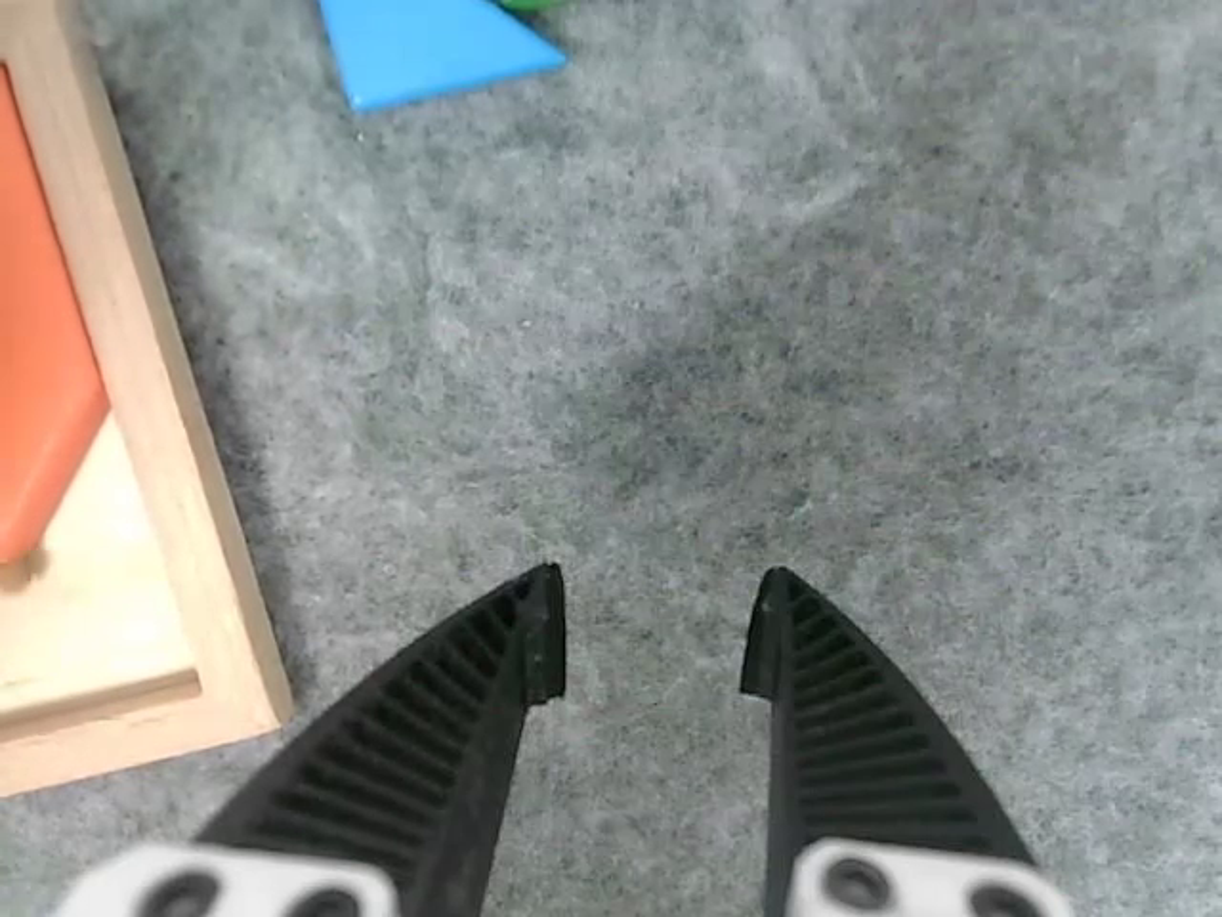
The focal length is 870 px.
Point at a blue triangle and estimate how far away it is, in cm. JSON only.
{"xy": [401, 48], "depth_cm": 13.5}
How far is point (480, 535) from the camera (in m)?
0.154
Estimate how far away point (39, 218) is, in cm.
13.6
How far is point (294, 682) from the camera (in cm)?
15.7
